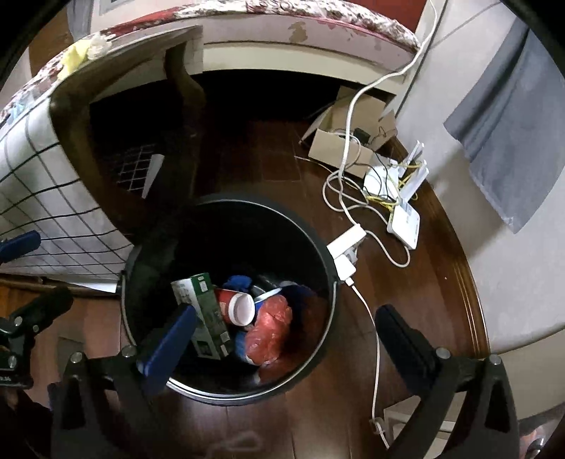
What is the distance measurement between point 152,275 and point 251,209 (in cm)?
15.3

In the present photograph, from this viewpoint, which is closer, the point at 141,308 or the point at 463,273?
the point at 141,308

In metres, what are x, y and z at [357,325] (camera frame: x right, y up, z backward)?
(0.161, -0.181, -0.437)

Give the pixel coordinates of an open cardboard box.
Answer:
[338,148]

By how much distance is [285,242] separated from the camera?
0.287 meters

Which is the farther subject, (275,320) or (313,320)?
(275,320)

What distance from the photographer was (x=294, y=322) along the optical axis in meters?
0.327

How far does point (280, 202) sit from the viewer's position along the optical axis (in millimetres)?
577

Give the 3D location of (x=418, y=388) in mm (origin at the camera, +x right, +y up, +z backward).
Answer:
(50, -54, -56)

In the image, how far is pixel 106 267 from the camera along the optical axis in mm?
234

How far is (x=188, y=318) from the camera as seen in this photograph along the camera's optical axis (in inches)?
3.70

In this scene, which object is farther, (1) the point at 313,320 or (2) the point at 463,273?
(2) the point at 463,273

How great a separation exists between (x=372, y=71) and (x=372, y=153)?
32.1 centimetres

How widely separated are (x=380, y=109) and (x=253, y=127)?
0.498 m

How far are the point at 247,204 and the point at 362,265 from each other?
1.183 feet

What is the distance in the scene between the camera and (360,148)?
58.6 cm

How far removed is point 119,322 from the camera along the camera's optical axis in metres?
0.355

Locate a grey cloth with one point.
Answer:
[509, 134]

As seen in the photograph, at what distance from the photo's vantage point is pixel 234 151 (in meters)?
0.653
